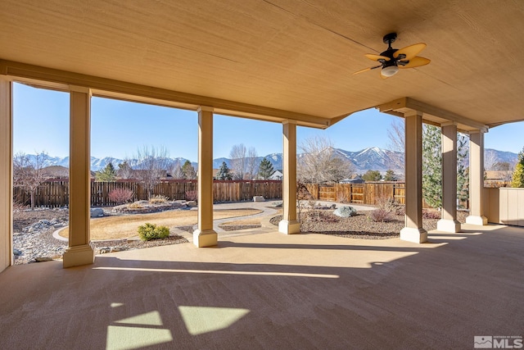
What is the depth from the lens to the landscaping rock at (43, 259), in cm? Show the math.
Opposite edges: (34, 259), (52, 258)
True size across the view ≈ 29.5 cm
Apparent size = sqrt((52 - 34)^2 + (259 - 258)^2) = 18 px
Focal length ≈ 240 px
Depth = focal length * true size / apparent size = 240 * 29.5 / 18 = 393.3 cm
